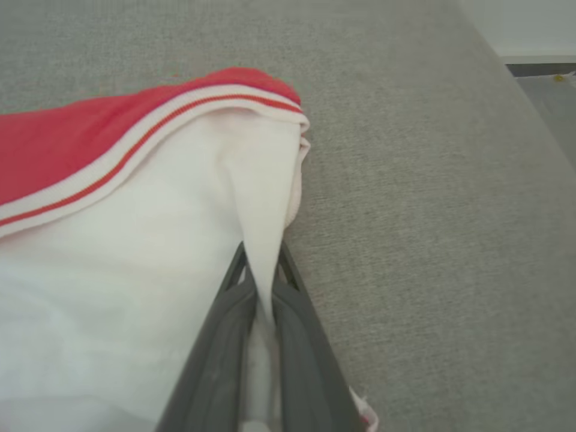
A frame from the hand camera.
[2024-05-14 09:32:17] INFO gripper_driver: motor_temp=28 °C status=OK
Estimate the distance between the camera and pixel (77, 218).
Answer: approx. 121 millimeters
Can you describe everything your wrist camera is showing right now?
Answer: A red and white piece of fabric lies on a plain grey surface, filling much of the left side of the view. My dark gripper fingers reach in from the bottom and are at a narrow fold along the fabric's edge. At the upper right, the grey surface ends and a bit of a lighter area shows beyond it.
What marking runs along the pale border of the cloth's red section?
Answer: a thin red stripe
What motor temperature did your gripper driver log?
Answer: The gripper driver logged a motor temperature of 28 °C.
Work out which of pixel (391, 173) and the white fabric panel at (99, 269) is closer to the camera.
Answer: the white fabric panel at (99, 269)
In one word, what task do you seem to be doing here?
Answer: Folding
